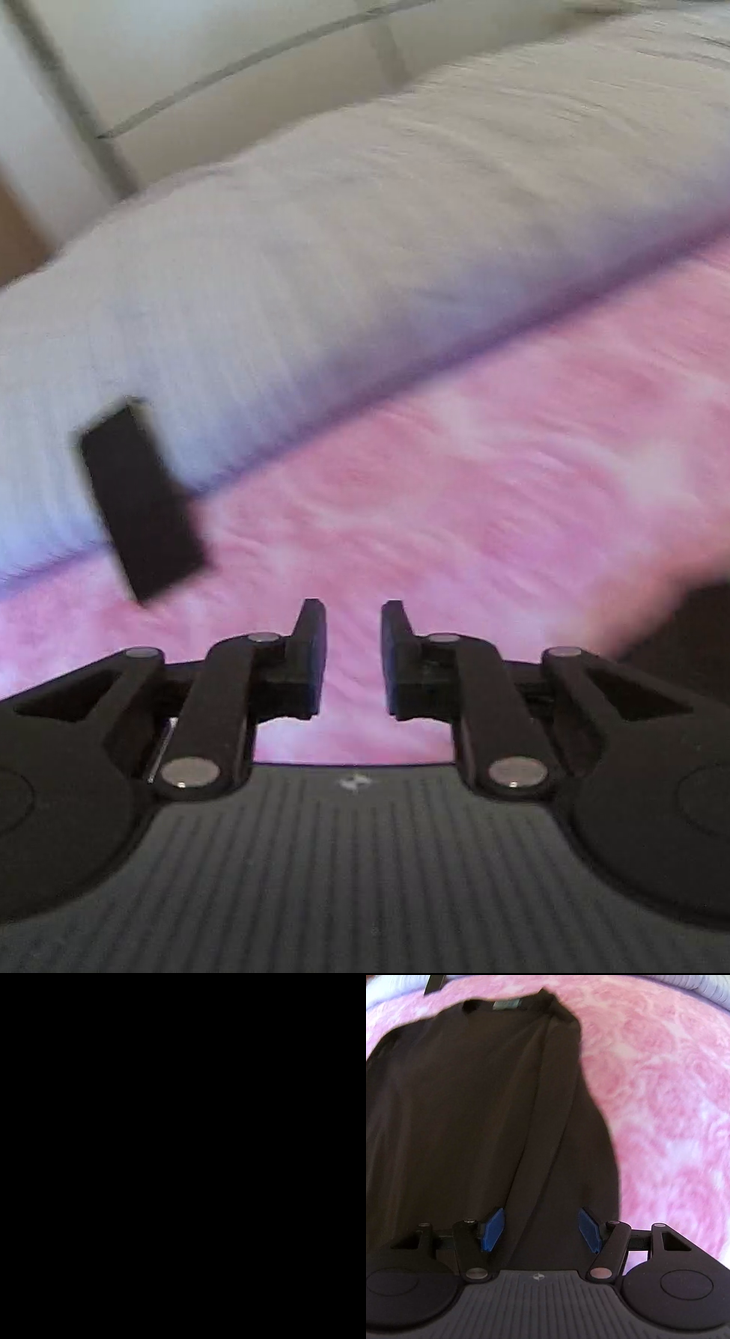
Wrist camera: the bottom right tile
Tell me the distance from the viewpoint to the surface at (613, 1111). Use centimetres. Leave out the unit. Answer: 20.0
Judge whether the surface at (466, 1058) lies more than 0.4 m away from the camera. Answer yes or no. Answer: no
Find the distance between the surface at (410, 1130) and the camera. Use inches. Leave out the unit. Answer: 6.9
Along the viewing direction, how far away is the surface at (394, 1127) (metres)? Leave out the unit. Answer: 0.179
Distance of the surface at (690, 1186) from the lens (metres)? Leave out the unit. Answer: 0.170
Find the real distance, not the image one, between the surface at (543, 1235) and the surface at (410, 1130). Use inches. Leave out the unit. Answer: 6.4
